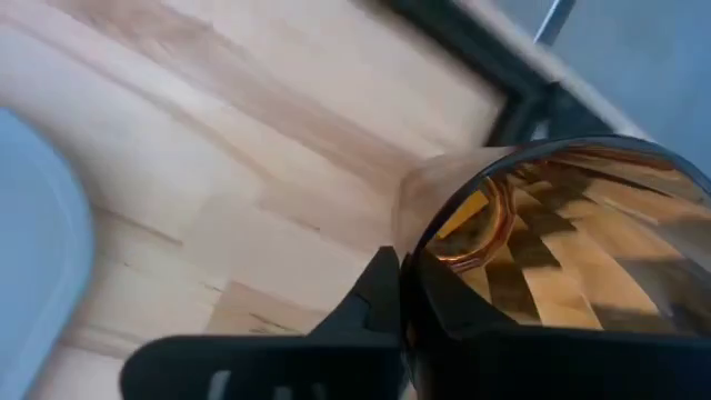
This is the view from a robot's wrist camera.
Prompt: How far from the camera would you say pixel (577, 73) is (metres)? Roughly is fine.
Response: The camera is 0.28 m from pixel (577, 73).

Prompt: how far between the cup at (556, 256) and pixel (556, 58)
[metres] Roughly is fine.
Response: Just about 0.20 m.

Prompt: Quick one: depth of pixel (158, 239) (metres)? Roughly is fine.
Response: 0.20 m from the camera.

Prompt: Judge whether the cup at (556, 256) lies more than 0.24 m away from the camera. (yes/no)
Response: no

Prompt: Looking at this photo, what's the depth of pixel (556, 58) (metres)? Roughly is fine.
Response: The depth is 0.27 m.

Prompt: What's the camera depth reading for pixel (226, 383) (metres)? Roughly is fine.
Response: It's roughly 0.04 m from the lens.

